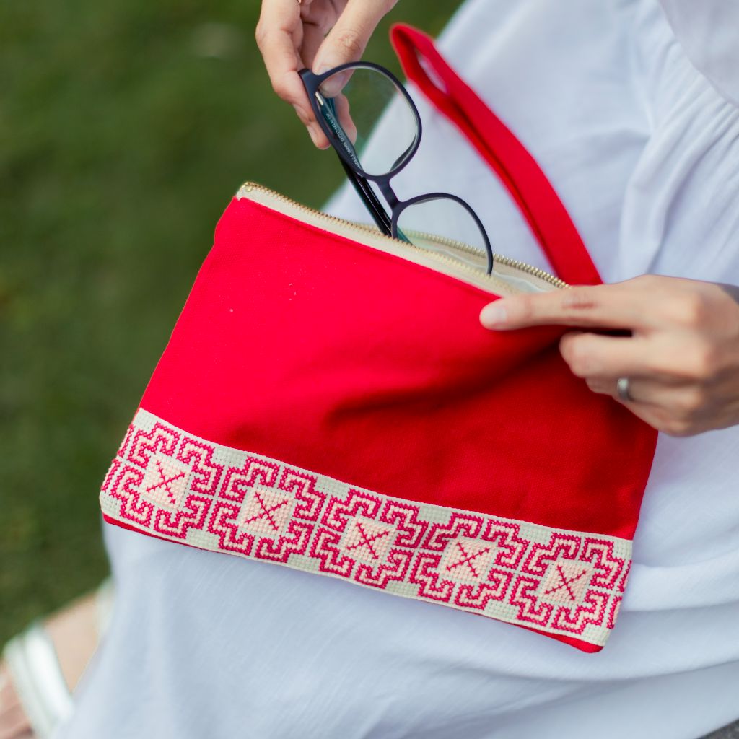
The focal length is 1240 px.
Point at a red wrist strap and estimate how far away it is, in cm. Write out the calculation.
Pixel: (499, 155)
Opposite edges: (397, 24), (596, 283)
Size in pixels = √((596 − 397)² + (283 − 24)²) = 327 px
True size ≈ 16.0 cm
Depth = focal length × true size ÷ size in pixels = 1240 × 16.0 ÷ 327 = 60.7 cm
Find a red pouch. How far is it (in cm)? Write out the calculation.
Pixel: (389, 408)
Opposite edges: (185, 310), (633, 527)
Size in pixels = √((633 − 185)² + (527 − 310)²) = 498 px
True size ≈ 20.6 cm
Depth = focal length × true size ÷ size in pixels = 1240 × 20.6 ÷ 498 = 51.3 cm
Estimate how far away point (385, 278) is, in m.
0.503
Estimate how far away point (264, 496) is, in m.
0.511
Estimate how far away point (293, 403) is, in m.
0.502
